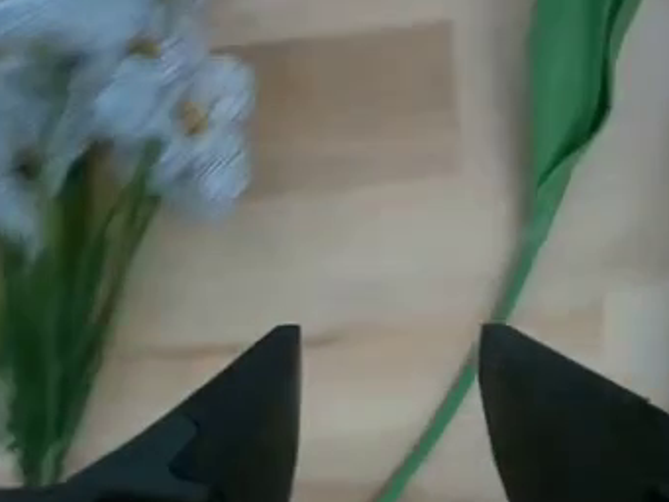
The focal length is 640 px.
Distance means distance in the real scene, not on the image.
Pixel (440, 242) lies at a distance from pixel (165, 375) of about 10 cm.
The estimated distance from pixel (193, 224) to pixel (514, 295) is 10 cm.
Of the pair pixel (514, 295) and pixel (307, 24), the one farther out is pixel (514, 295).
Looking through the camera, pixel (193, 224) is about 19 cm away.
Pixel (375, 79) appears at a camera distance of 17 cm.
Pixel (165, 375) is at a depth of 22 cm.
Along the camera's viewing axis, pixel (477, 134) is 18 cm out.
In camera coordinates, pixel (440, 242) has a depth of 19 cm.
